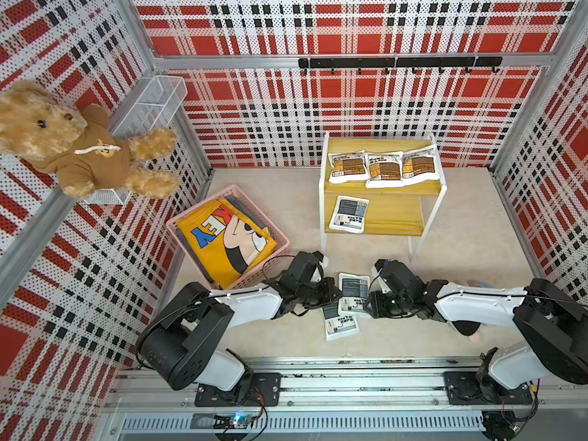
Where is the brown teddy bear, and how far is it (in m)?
(84, 150), 0.555 m
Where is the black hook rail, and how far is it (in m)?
(494, 63), 0.906 m
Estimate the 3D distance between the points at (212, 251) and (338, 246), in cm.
38.7
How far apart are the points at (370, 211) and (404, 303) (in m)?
0.308
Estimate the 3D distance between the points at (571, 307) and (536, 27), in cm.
78.7
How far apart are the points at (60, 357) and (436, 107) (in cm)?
120.0
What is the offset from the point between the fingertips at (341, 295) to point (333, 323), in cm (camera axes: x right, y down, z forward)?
-2.2, 6.4, -3.9
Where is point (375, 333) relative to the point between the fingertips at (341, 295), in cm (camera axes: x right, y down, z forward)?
9.4, 9.0, -4.4
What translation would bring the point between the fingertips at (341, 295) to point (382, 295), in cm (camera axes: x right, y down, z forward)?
10.6, -2.9, -9.0
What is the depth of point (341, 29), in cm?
86.3
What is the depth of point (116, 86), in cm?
78.3
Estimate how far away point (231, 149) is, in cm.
121.8
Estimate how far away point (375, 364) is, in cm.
81.5
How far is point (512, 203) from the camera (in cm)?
118.6
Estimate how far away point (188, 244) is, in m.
0.922
